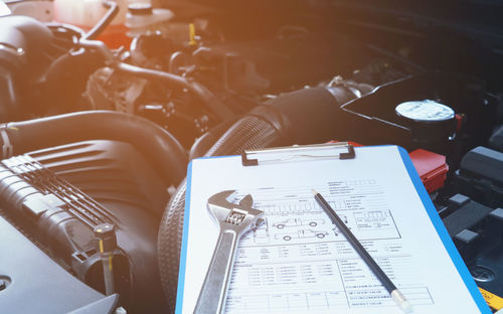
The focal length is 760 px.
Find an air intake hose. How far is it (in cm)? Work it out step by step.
Pixel: (250, 136)
Opposite edges: (158, 257), (321, 88)
Size in pixels = sqrt((321 - 158)^2 + (257 - 88)^2) = 235 px
True size: about 30.2 cm
Depth = focal length * true size / size in pixels = 760 * 30.2 / 235 = 97.7 cm
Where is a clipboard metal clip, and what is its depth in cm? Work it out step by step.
Pixel: (298, 153)
Opposite edges: (241, 158), (353, 149)
Size in pixels = sqrt((353 - 241)^2 + (158 - 149)^2) = 112 px
True size: about 11.1 cm
Depth = focal length * true size / size in pixels = 760 * 11.1 / 112 = 75.3 cm
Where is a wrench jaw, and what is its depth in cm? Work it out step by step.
Pixel: (233, 212)
Opposite edges: (208, 201), (256, 221)
Size in pixels = sqrt((256 - 208)^2 + (221 - 201)^2) = 52 px
True size: about 4.6 cm
Depth = focal length * true size / size in pixels = 760 * 4.6 / 52 = 67.2 cm
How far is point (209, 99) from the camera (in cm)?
137.0
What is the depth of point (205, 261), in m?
0.648
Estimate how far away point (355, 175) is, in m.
0.728
